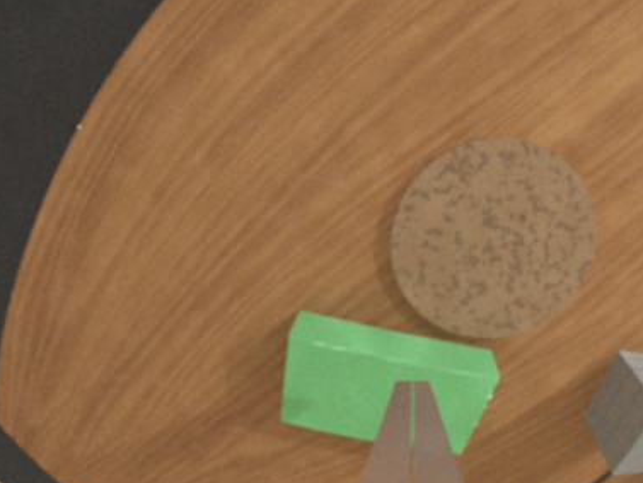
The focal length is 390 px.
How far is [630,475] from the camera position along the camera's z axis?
0.636ft

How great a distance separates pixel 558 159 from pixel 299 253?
0.121m

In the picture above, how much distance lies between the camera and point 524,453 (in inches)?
7.82

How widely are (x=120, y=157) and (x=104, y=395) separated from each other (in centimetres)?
17.8

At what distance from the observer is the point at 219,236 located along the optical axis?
18.5cm

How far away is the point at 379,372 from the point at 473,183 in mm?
91

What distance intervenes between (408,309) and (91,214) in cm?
17.9

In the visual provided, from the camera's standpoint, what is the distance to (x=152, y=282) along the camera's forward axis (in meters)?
0.203

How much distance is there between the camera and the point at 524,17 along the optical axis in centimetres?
12.5

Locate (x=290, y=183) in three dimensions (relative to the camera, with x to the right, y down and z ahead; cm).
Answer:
(-1.4, -2.5, 16.9)

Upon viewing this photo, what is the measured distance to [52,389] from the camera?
27.0 centimetres

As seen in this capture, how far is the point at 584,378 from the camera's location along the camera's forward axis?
0.173 m

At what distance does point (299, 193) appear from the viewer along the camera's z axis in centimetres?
17.0

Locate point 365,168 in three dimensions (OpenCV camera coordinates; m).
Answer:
(0.018, -0.030, 0.160)
